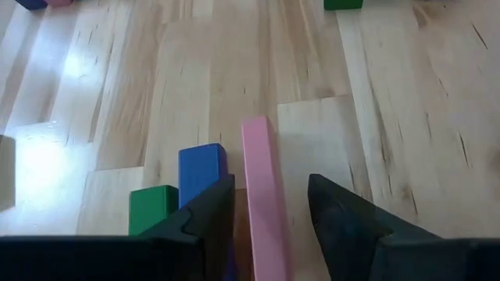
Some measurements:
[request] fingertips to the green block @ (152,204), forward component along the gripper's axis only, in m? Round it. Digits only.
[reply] 0.02
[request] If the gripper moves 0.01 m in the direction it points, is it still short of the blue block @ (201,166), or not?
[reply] yes
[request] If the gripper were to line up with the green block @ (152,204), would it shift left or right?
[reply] left
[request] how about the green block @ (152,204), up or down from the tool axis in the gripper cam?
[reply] down
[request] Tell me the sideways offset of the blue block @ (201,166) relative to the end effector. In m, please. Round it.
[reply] left: 0.04
